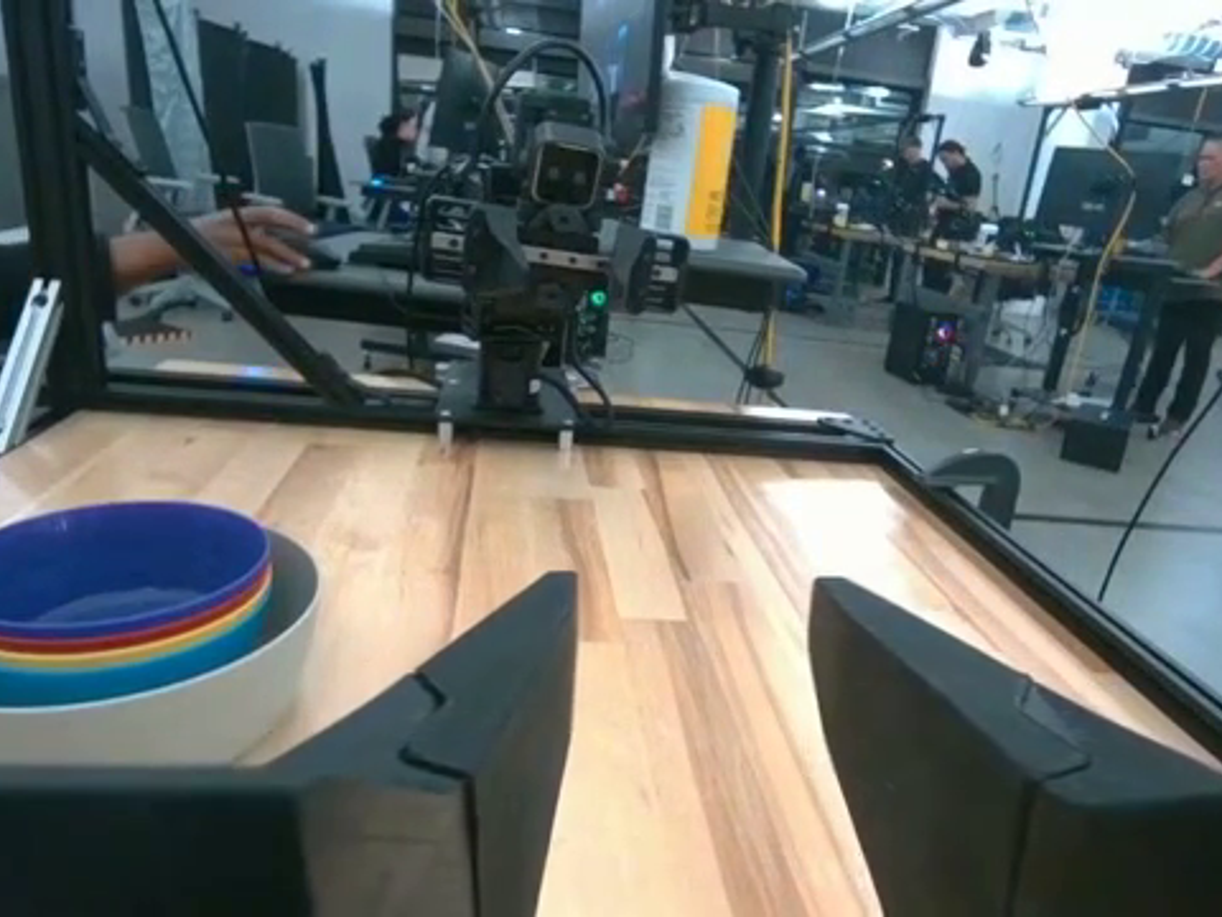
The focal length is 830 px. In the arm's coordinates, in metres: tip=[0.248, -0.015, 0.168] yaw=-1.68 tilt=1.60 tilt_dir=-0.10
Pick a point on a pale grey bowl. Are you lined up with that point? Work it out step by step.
Pale grey bowl: pixel (105, 729)
Where the gripper would land if it went straight down: below the picture
Error right in the picture ≈ -0.174 m
Error up in the picture ≈ 0.136 m
Picture right, in the arm's axes = (cos(yaw), sin(yaw)) = (cos(-1.68), sin(-1.68)) = (-0.109, -0.994)
Picture up, in the arm's axes = (-sin(yaw), cos(yaw)) = (0.994, -0.109)
Move = error right × picture right + error up × picture up = -0.174 × (-0.109, -0.994) + 0.136 × (0.994, -0.109) = (0.154, 0.158) m
Target = tip + move = (0.248, -0.015) + (0.154, 0.158) = (0.402, 0.143) m
Distance to move = √(0.154² + 0.158²) = 0.221 m
Lined up (within 0.02 m)? 0.221 ≥ 0.02, so no
